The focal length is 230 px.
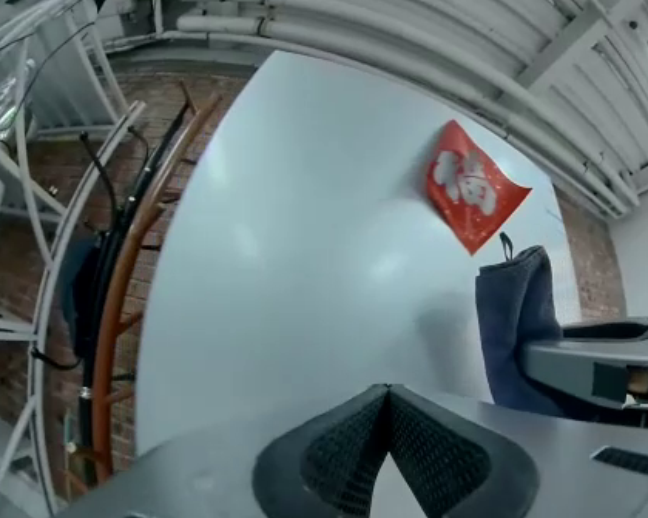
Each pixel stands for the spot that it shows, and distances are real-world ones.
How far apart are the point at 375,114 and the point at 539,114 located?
1.49 metres

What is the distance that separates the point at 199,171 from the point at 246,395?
0.17m

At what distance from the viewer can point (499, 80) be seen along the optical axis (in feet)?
2.73

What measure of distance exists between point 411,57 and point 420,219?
128.0 cm

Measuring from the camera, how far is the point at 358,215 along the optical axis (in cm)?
19.6

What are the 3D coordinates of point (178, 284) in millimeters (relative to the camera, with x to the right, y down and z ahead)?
(-103, 17, 160)

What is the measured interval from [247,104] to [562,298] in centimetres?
45.9

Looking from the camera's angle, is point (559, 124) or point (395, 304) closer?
point (395, 304)

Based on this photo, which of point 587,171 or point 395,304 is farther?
point 587,171

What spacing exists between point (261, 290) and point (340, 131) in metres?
0.17

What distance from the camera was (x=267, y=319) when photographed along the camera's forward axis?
0.529ft

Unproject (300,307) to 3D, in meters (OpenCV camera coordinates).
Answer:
(-0.017, 0.034, 0.167)

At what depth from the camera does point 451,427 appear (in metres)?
0.06

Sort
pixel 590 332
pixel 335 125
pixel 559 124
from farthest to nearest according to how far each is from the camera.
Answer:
pixel 559 124 > pixel 335 125 > pixel 590 332

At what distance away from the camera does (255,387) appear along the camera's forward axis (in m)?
0.15

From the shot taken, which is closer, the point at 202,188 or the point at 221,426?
the point at 221,426

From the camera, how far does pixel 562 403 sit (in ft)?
0.26

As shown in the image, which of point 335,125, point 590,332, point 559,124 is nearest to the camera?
point 590,332

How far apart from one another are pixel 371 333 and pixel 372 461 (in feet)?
0.30

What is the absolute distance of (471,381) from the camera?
0.16 m

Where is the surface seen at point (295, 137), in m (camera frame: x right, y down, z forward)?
(-0.030, -0.113, 0.213)

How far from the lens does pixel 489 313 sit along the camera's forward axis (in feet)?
0.41

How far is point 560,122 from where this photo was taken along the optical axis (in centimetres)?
84.2
